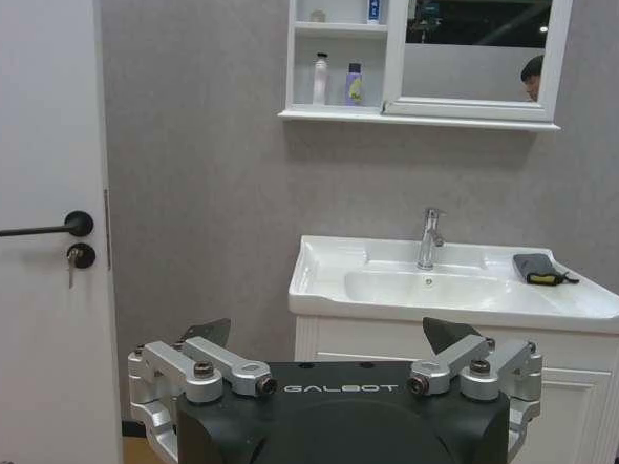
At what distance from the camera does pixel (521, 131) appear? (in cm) It's 124.6cm away.
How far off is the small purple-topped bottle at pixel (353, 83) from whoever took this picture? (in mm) 1160mm from the camera.
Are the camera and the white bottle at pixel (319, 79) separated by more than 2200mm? no
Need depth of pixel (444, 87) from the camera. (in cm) The camera is 116.0cm from pixel (444, 87).
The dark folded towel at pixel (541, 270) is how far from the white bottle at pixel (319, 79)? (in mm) The distance is about 839mm.
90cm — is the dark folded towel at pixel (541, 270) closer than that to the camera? no
